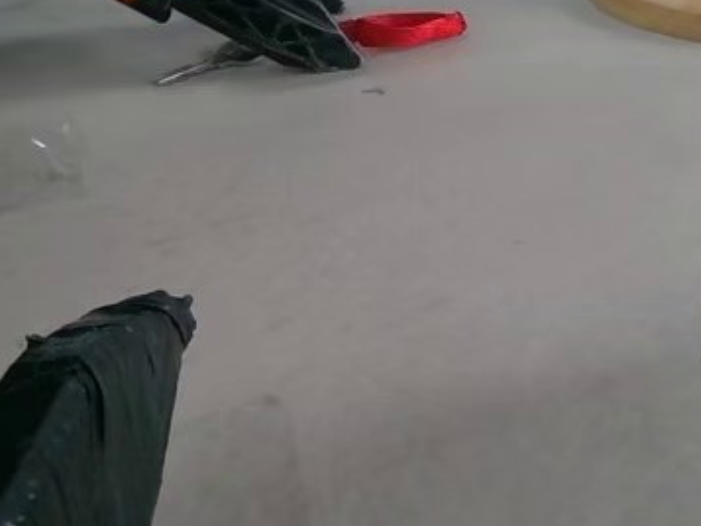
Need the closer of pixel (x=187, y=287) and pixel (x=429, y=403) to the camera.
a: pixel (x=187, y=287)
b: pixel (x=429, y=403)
b
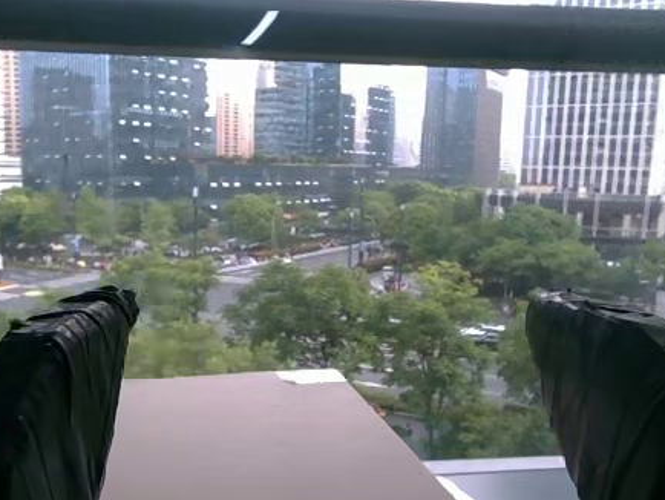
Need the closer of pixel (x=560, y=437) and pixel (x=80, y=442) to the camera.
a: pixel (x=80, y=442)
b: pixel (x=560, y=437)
a
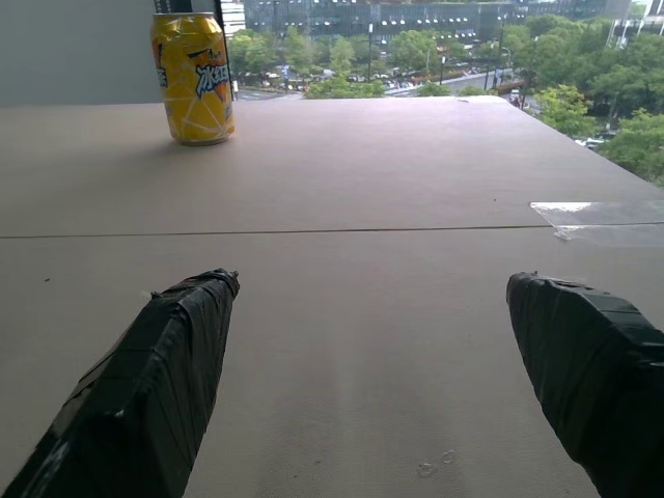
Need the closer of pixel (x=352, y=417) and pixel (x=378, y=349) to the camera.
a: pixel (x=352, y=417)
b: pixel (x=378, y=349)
a
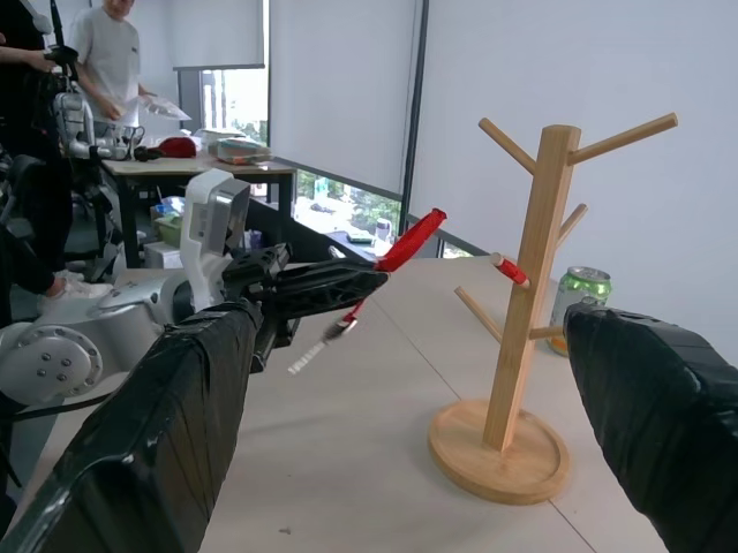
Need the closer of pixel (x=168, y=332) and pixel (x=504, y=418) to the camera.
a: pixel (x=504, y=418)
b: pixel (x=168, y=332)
b
